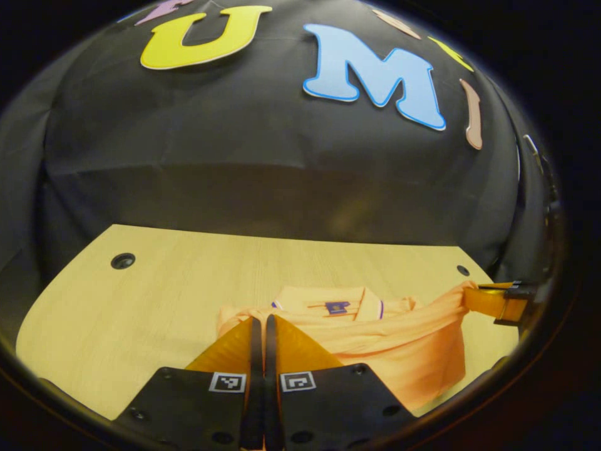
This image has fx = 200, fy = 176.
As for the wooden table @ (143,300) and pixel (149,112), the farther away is pixel (149,112).
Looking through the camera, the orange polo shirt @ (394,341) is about 21.3 centimeters away.
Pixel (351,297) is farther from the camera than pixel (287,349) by 22.0 centimeters.
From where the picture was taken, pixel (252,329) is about 11.0 centimeters away.
